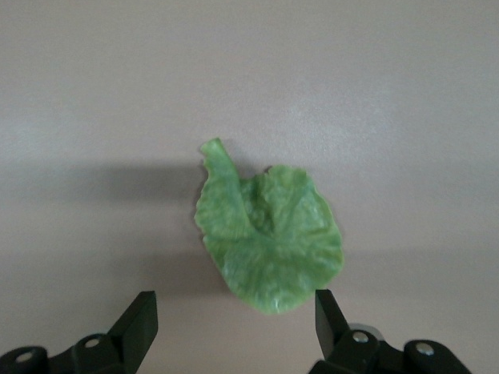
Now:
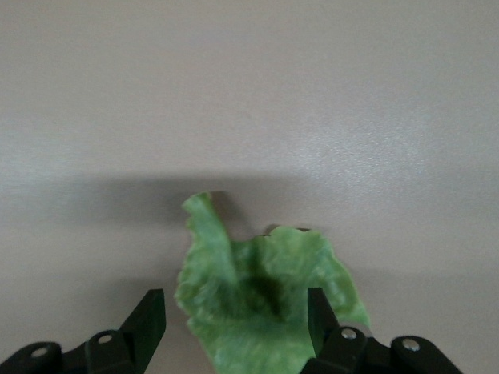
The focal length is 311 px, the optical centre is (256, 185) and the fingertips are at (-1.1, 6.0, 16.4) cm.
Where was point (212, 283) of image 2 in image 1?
[224, 206]
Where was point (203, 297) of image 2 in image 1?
[216, 218]
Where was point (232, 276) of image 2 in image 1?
[239, 203]
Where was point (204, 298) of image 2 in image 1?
[217, 219]
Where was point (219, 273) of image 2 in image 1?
[230, 199]
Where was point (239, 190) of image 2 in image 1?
[244, 138]
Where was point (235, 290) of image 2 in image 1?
[241, 213]
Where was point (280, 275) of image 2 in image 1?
[275, 202]
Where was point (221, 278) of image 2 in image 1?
[231, 202]
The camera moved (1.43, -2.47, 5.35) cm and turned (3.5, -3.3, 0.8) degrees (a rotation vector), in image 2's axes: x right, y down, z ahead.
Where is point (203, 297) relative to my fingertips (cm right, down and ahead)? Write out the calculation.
Match in image 1: (216, 218)
Lens distortion: small
Without the rotation = (216, 218) rotated by (-3.5, 3.3, -0.8) degrees = (234, 238)
Disparity in y = 238 - 297 = -59 px
Pixels from centre = 238 - 185 = 53 px
Depth = (focal length × move down - pixels from centre × move ahead) / disparity = (311 × (-2.47) - 53 × 5.35) / (-59) = (-768.17 - 283.55) / (-59) = -1051.72 / (-59) = 17.8 cm
Right of the camera = (x - centre x) × depth / focal length = (203 - 256) × 17.8 / 311 = -3.0 cm
Down from the camera = (y - centre y) × depth / focal length = (297 - 185) × 17.8 / 311 = 6.4 cm
From the fingertips = (right, down, depth) - fingertips = (-3.0, 6.4, 17.8) - (-1.1, 6.0, 16.4) = (-1.9, 0.4, 1.4) cm
Would the fingertips close on that exact spot? maybe
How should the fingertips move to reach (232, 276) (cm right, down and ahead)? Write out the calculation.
Match in image 1: (239, 203)
Lens distortion: small
Without the rotation = (239, 203) rotated by (-3.5, 3.3, -0.8) degrees = (257, 222)
Disparity in y = 222 - 276 = -54 px
Pixels from centre = 222 - 185 = 37 px
Depth = (focal length × move down - pixels from centre × move ahead) / disparity = (311 × (-2.47) - 37 × 5.35) / (-54) = (-768.17 - 197.95) / (-54) = -966.12 / (-54) = 17.9 cm
Right of the camera = (x - centre x) × depth / focal length = (232 - 256) × 17.9 / 311 = -1.4 cm
Down from the camera = (y - centre y) × depth / focal length = (276 - 185) × 17.9 / 311 = 5.2 cm
From the fingertips = (right, down, depth) - fingertips = (-1.4, 5.2, 17.9) - (-1.1, 6.0, 16.4) = (-0.3, -0.8, 1.5) cm
Would the fingertips close on that exact spot? no
